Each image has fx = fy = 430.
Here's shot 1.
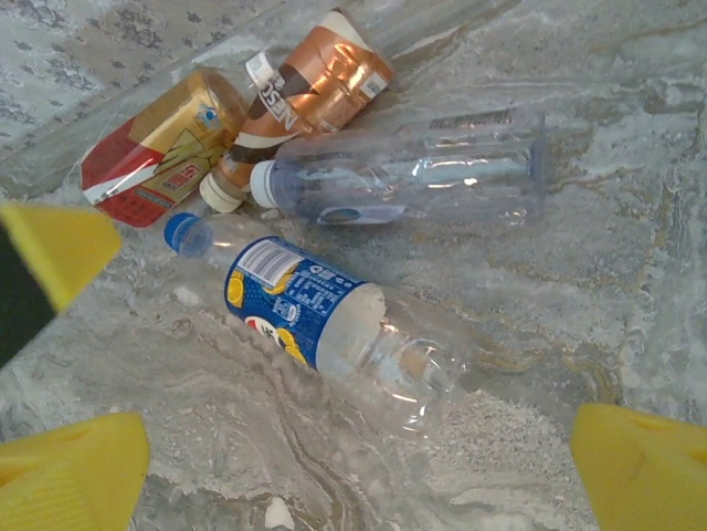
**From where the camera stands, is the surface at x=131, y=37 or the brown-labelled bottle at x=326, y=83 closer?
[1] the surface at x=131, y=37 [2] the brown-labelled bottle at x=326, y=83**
2

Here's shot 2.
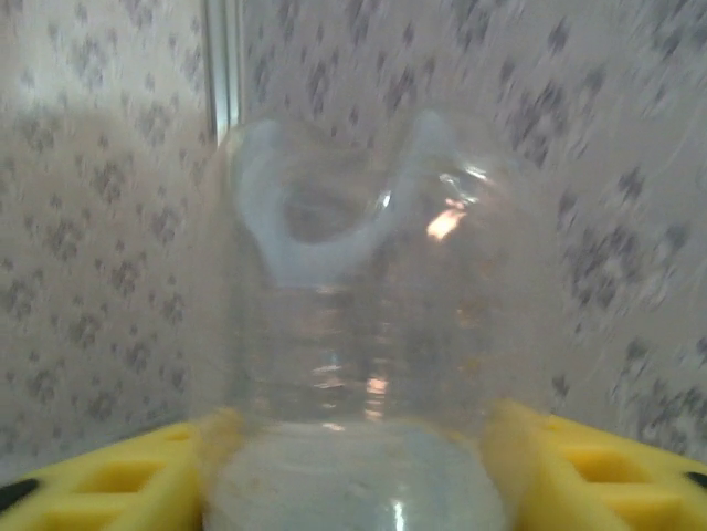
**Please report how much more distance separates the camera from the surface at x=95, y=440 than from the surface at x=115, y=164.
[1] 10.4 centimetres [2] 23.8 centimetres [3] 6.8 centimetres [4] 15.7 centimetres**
1

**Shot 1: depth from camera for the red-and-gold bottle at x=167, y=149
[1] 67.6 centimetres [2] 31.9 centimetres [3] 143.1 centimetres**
2

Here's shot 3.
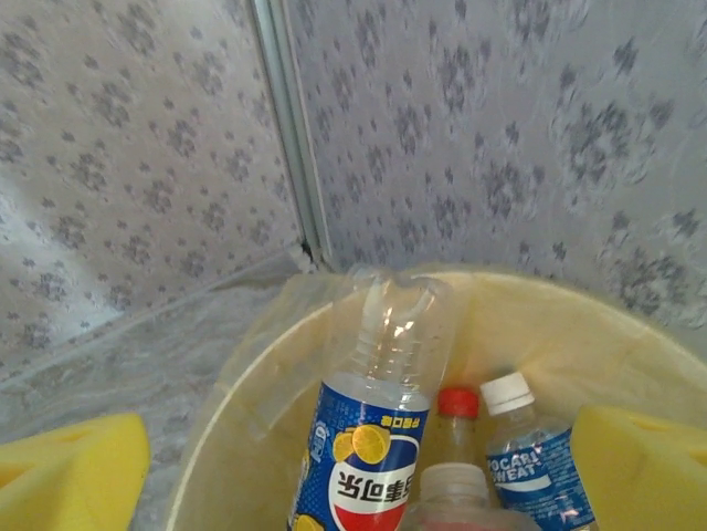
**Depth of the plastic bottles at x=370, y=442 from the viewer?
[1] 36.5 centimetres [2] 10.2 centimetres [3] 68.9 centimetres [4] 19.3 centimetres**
4

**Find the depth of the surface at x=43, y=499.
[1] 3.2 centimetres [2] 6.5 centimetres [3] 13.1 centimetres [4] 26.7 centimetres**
2

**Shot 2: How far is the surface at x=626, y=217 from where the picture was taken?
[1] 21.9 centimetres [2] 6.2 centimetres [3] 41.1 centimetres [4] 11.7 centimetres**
1

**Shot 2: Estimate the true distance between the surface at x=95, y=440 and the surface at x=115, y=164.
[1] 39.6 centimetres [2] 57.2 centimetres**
1

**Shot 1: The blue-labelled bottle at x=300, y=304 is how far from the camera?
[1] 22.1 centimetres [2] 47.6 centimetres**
1

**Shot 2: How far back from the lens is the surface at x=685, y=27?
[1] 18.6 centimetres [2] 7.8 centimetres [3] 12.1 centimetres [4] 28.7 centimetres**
1

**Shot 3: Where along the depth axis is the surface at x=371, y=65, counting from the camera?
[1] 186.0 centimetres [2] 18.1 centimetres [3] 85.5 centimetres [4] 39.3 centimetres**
4

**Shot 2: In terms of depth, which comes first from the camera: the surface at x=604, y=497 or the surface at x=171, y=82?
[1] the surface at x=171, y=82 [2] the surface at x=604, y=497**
2

